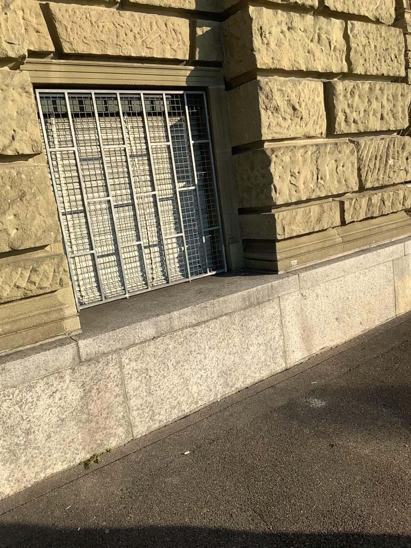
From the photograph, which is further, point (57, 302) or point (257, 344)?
point (257, 344)

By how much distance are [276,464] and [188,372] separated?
875 millimetres

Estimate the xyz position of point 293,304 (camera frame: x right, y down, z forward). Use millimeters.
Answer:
(707, 287, 3617)

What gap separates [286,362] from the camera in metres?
3.61

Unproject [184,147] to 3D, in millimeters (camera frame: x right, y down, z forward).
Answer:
(-170, -1004, 3789)

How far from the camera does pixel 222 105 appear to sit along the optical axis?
12.5 ft

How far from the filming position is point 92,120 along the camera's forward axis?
333 centimetres

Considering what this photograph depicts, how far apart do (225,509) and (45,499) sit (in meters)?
0.95

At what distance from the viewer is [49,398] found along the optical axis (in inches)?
99.3

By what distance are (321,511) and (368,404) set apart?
1023 millimetres

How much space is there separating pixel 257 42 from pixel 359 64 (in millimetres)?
1222

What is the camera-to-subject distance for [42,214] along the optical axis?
8.33 feet

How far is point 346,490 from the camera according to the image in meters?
2.17

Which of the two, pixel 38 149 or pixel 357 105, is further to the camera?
pixel 357 105

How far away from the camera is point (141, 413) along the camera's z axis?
2.87 metres

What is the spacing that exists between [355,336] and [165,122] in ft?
8.08

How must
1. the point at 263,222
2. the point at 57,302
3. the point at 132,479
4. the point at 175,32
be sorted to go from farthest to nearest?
the point at 263,222, the point at 175,32, the point at 57,302, the point at 132,479

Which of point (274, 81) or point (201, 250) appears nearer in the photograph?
point (274, 81)

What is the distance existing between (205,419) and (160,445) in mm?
360

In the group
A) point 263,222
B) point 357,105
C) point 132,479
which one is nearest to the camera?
point 132,479

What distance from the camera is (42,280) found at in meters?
2.57

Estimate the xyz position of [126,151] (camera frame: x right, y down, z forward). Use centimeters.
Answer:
(-61, -90, 351)

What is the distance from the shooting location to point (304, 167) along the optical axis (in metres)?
3.77
